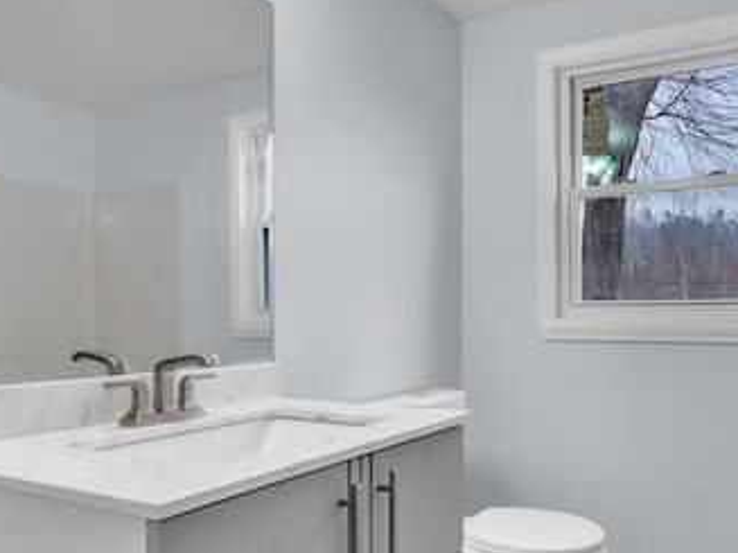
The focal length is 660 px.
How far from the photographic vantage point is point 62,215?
4.56ft

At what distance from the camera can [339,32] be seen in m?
2.08

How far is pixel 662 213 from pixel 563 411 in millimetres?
829

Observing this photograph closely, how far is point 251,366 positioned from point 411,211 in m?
0.93

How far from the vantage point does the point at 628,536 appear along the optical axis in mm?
2234

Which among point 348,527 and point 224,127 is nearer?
point 348,527

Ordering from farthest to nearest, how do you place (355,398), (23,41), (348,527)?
1. (355,398)
2. (23,41)
3. (348,527)

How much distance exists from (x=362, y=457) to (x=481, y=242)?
5.35 feet

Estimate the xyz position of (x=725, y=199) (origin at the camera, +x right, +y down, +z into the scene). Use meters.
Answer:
(1.26, -0.27, 2.18)

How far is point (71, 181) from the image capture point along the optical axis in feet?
4.62

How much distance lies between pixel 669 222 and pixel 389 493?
1.64m

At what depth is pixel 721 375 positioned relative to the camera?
209 centimetres

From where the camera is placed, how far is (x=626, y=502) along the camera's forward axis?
7.36 feet

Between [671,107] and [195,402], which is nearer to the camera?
[195,402]

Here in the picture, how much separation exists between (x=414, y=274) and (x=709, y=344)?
1068 millimetres

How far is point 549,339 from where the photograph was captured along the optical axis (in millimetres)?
2437

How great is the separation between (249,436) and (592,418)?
137 centimetres

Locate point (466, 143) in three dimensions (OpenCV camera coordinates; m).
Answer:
(0.41, -0.54, 2.71)

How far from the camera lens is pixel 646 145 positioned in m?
2.37

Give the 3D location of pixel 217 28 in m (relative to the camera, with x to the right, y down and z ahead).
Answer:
(-0.35, -0.60, 1.72)

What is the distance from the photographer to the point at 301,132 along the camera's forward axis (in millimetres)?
1916

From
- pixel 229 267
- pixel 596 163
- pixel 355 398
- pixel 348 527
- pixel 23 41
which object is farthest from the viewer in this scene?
pixel 596 163
